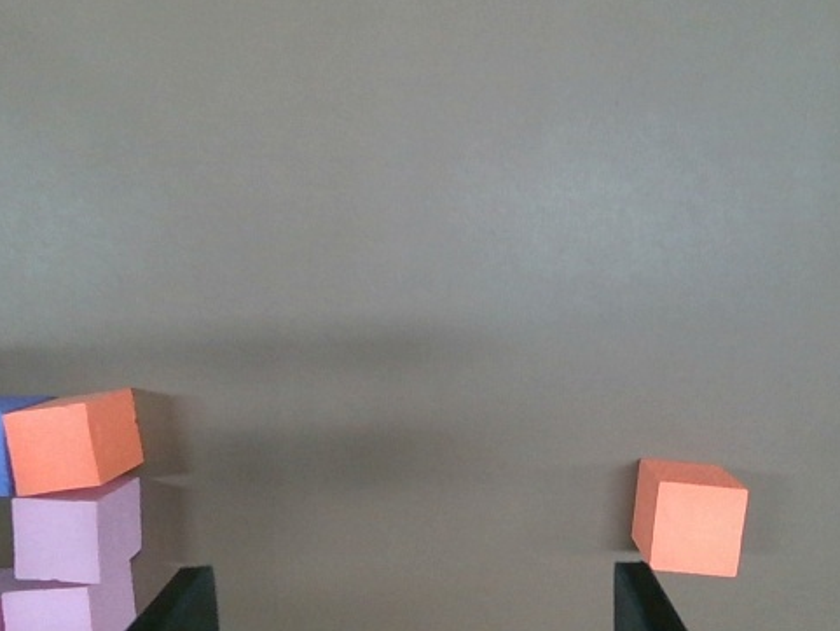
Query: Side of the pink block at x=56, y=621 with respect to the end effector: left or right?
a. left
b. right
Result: a. left
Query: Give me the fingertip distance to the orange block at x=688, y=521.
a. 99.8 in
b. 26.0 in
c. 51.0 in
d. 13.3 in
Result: d. 13.3 in
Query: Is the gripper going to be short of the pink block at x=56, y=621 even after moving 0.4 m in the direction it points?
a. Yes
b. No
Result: b. No
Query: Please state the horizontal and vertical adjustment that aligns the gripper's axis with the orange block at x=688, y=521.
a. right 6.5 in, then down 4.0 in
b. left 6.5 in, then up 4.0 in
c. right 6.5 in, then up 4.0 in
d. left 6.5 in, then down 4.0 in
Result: a. right 6.5 in, then down 4.0 in
